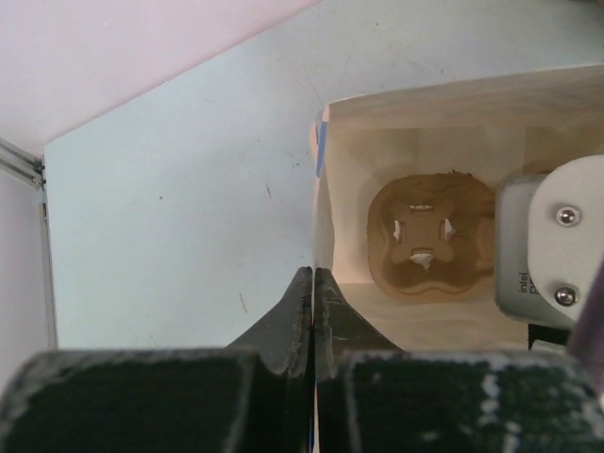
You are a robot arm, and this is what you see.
**Range to the surface at (187, 214)? Report lengths in meters.**
0.53

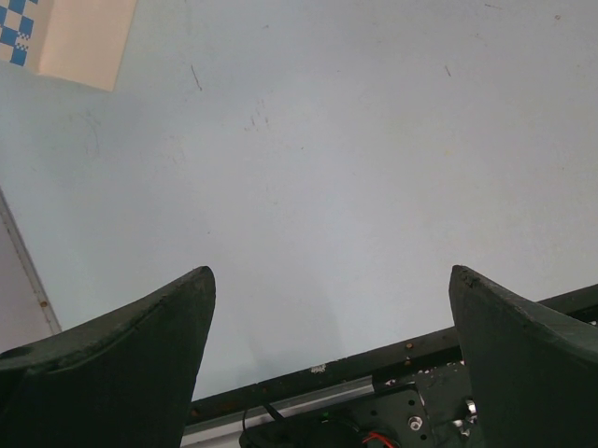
**Range to the surface at (597, 164)? Report lengths in meters.**
0.35

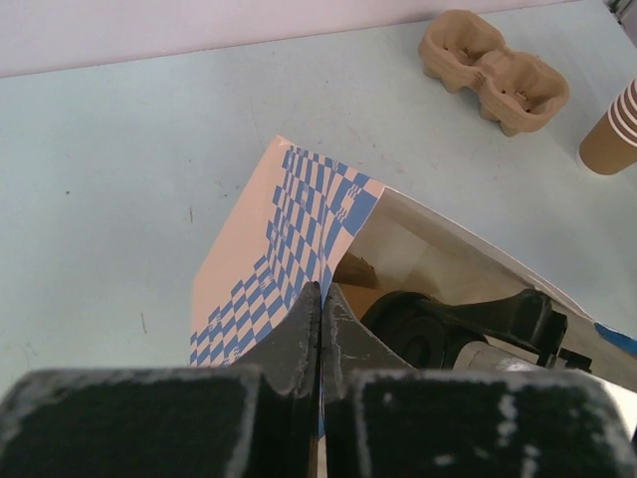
**Range to the surface at (100, 162)? Report lengths in meters.**
0.55

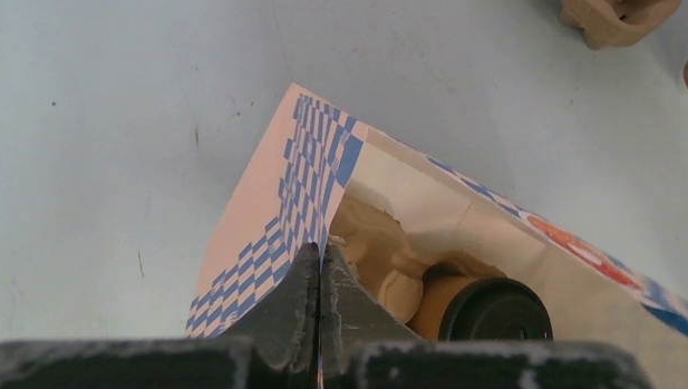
**Range to the surface at (366, 100)? Report lengths in meters.**
0.52

